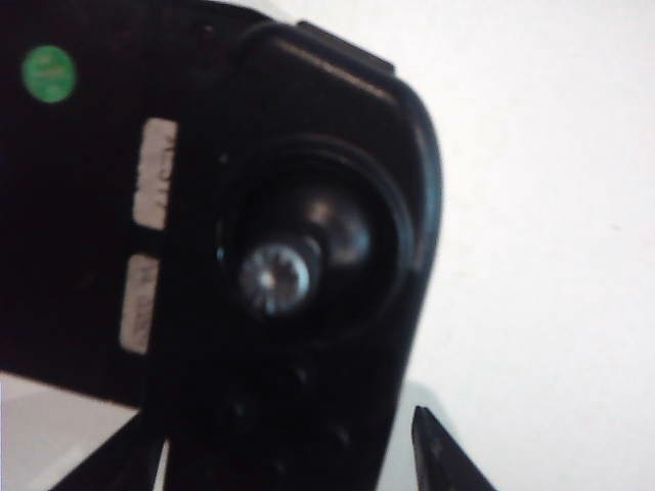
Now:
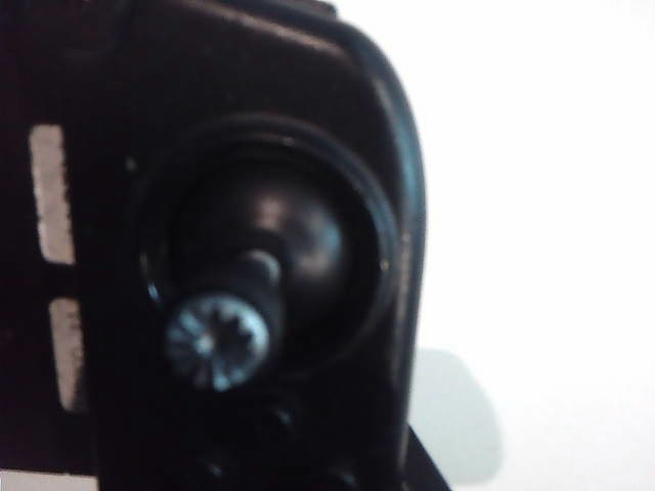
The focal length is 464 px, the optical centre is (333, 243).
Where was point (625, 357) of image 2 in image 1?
out of view
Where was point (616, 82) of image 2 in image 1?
out of view
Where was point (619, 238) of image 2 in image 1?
out of view
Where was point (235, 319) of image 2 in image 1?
moved
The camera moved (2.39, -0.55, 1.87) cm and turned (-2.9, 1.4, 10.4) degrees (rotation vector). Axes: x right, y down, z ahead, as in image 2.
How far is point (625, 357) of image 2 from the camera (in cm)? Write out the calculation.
Same point in image 1: out of view, so can't triangulate
Depth ≈ 10.8 cm
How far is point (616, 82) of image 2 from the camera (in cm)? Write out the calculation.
Same point in image 1: out of view, so can't triangulate
Depth ≈ 8.9 cm
